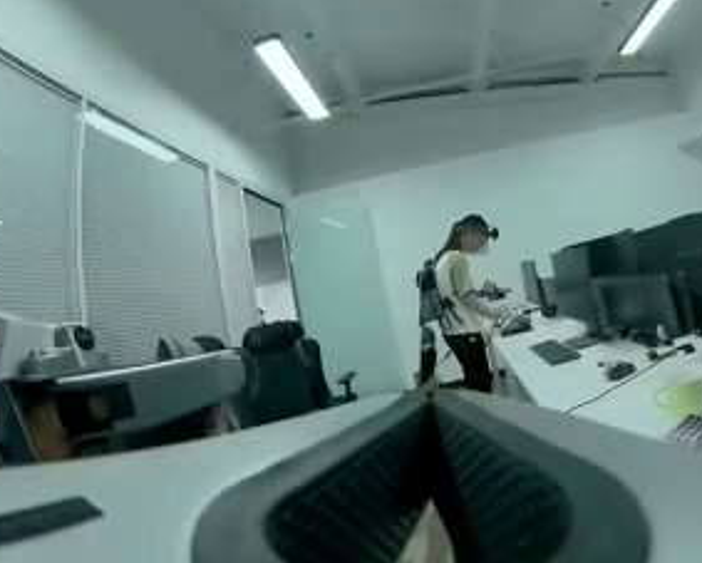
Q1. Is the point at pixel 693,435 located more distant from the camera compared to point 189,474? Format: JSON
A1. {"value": true}

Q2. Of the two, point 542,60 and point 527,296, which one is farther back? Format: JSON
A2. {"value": "point 542,60"}

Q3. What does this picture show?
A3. It shows an office seen past a dark gripper, with desks, monitors, office chairs and someone in a cap standing at a desk.

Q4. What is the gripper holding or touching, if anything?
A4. Nothing that can be clearly seen.

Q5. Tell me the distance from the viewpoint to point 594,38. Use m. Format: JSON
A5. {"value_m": 2.99}

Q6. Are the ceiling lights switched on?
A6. Yes, they are on.

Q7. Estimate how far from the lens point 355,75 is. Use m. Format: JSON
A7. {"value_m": 3.74}

